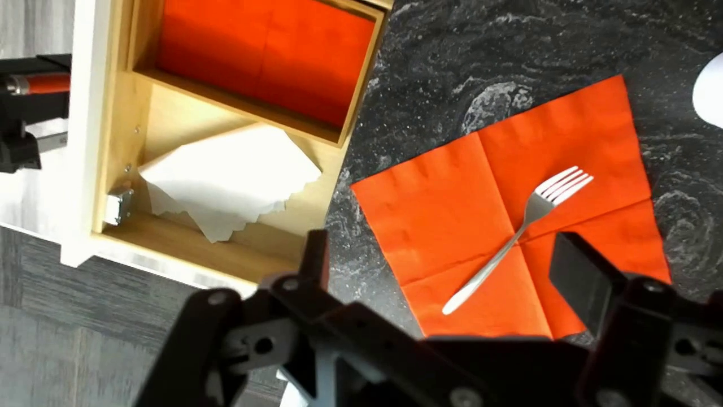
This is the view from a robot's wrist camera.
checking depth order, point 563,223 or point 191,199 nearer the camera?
That's point 563,223.

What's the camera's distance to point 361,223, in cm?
I'd say 41.6 cm.

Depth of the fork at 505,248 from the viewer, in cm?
40.9 cm from the camera.

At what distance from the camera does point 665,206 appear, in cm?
38.6 cm or so.

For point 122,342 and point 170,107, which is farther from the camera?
Probably point 122,342.

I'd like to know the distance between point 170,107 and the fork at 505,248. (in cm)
Straight line: 44.9 cm.

